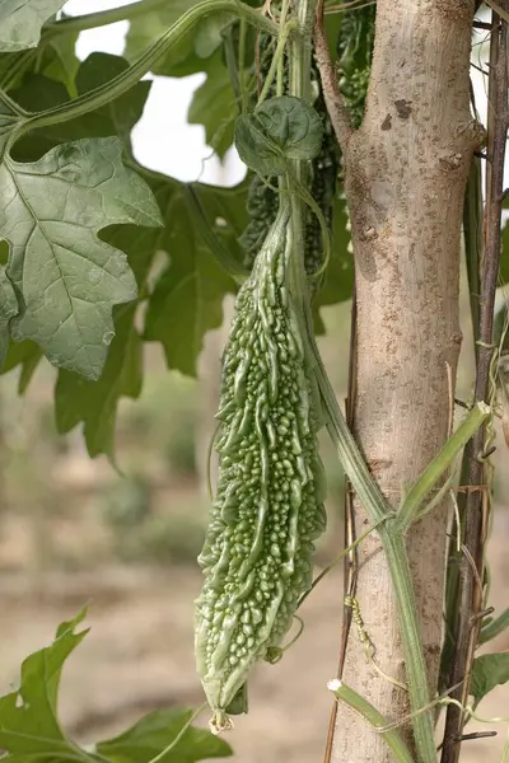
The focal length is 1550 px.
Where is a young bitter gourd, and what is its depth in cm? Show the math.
Location: (260, 483)
Edges: (222, 728), (283, 209)
Size in the image = √((283 - 222)² + (728 - 209)²) = 523 px
Physical size ≈ 20.1 cm
Distance = focal length · physical size / size in the image = 1550 · 20.1 / 523 = 59.6 cm
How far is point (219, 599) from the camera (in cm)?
59.7
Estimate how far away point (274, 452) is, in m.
0.597
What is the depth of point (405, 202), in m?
0.609
